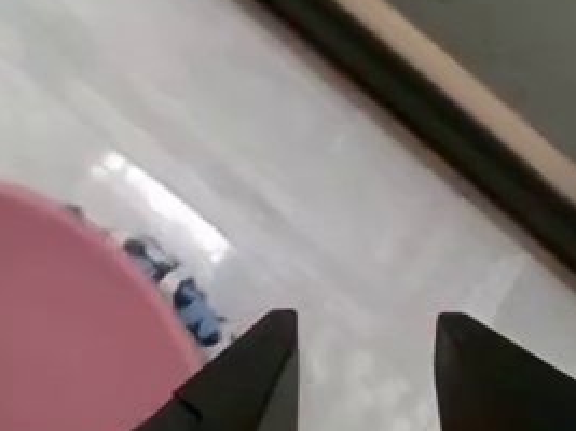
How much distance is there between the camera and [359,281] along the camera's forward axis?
1.122 ft

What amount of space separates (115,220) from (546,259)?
8.72 inches

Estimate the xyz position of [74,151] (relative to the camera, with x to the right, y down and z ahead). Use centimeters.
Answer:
(-10.2, -3.0, 33.1)

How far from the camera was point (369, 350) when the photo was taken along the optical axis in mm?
335

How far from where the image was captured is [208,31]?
355 millimetres

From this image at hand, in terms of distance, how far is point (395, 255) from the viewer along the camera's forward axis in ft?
1.143

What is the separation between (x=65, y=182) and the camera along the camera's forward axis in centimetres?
32.8

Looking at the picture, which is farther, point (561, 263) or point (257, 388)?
point (561, 263)

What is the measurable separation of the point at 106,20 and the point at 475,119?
0.633 feet

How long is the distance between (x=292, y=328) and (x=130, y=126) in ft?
0.857

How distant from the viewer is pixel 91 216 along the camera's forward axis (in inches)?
12.87

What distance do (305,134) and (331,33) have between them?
0.054 metres

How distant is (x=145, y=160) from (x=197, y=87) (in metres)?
0.046

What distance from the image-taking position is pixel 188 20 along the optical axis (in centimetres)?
35.5

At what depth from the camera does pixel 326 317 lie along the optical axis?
33.5cm

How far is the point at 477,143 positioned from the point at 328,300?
0.113 m

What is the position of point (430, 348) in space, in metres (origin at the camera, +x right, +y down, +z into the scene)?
(0.070, 0.066, 0.340)

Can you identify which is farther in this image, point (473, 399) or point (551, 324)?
point (551, 324)

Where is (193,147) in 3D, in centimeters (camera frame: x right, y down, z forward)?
(-4.7, -3.3, 34.2)

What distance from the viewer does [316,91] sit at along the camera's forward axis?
35.9 cm

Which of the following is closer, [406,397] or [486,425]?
[486,425]
